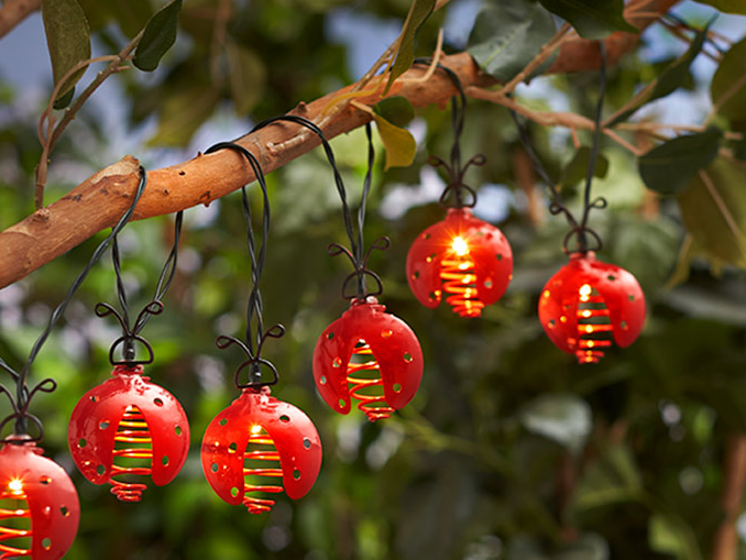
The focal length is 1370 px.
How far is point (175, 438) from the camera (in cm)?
53.7
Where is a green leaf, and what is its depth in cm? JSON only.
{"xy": [417, 15], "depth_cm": 56.2}
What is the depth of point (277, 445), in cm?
53.7
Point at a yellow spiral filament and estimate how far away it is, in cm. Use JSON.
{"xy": [131, 456], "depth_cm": 53.9}
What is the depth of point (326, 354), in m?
0.57
